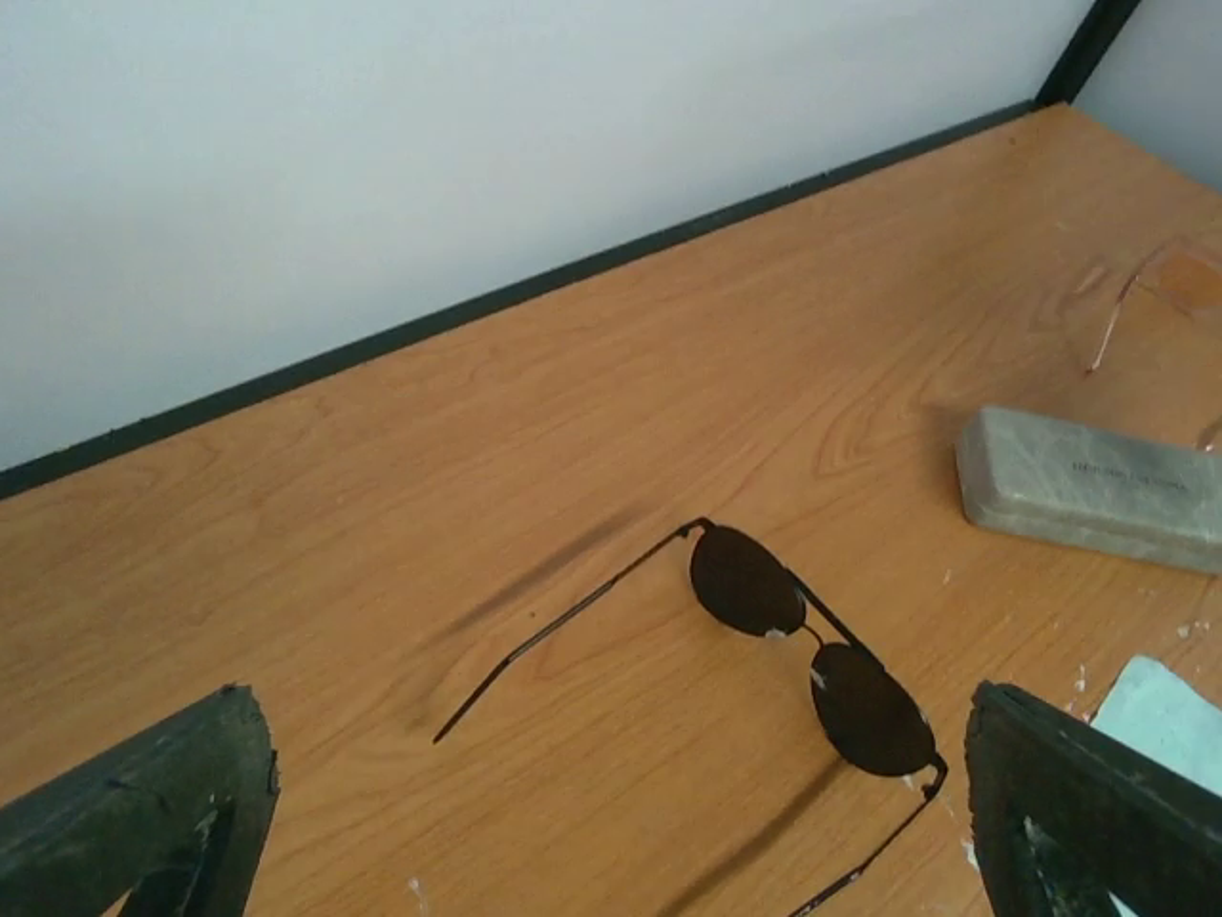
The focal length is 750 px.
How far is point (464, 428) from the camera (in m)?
0.413
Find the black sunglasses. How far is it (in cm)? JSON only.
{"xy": [745, 581], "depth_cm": 34.5}
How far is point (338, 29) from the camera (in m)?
0.317
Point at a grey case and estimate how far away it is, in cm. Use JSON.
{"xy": [1089, 490], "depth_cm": 40.5}
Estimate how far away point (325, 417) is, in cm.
40.3
